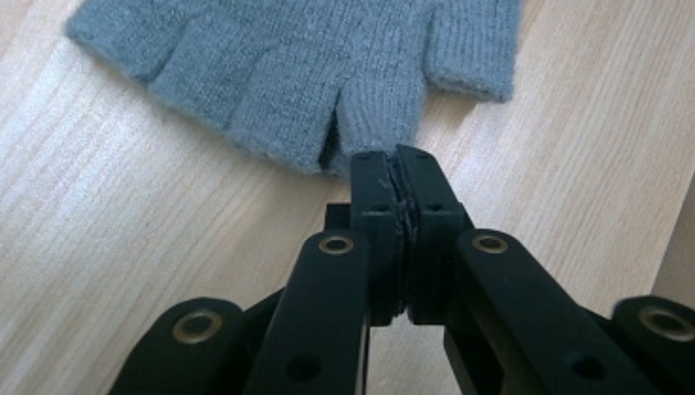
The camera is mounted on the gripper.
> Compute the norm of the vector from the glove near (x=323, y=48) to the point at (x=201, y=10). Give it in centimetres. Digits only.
4.0
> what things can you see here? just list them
a grey knitted fingerless glove, a black gripper, a wooden surface
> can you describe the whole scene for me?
a greyish-blue knitted fingerless glove lies on a light wood-grain surface. a black gripper with brass-coloured rings at its joints reaches in from the bottom, with its jaws closed together right by the edge of the glove.
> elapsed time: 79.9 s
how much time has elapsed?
79.9 seconds have elapsed.
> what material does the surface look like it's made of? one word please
wood
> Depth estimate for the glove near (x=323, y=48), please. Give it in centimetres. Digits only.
11.0
